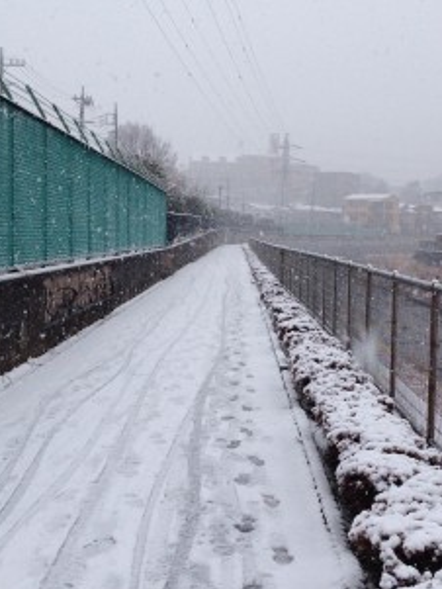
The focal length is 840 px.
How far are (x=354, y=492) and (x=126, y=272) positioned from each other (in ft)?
54.2

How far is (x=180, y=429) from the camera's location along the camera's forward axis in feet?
25.4

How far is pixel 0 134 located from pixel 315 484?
25.3 ft

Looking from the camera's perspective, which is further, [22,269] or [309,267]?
[309,267]

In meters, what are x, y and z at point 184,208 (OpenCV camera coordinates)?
(-2.63, -6.39, 62.63)

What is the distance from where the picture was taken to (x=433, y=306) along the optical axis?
6.76 m

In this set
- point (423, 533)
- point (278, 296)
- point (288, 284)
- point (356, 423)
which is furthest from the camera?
point (288, 284)

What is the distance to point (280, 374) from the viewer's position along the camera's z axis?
1080 cm

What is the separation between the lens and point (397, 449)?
508cm

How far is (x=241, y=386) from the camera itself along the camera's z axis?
32.6 feet

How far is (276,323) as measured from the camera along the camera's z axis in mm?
13381

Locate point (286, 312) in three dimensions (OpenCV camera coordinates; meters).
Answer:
(1.07, 0.29, 13.56)

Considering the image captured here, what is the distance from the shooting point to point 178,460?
6.71 metres

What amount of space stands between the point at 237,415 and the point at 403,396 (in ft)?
5.71

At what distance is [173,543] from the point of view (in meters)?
4.96

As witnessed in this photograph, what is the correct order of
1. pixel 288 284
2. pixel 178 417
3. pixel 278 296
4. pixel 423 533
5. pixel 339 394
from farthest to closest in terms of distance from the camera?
pixel 288 284 > pixel 278 296 > pixel 178 417 > pixel 339 394 > pixel 423 533

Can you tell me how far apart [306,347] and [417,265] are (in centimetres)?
4725

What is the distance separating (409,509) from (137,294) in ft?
64.1

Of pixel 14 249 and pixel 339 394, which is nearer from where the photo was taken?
pixel 339 394

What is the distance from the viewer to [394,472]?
15.0 ft

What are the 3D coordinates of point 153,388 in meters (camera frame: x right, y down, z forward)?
(-0.76, 1.08, 9.72)

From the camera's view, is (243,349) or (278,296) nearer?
(243,349)

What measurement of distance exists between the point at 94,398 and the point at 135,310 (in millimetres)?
10503
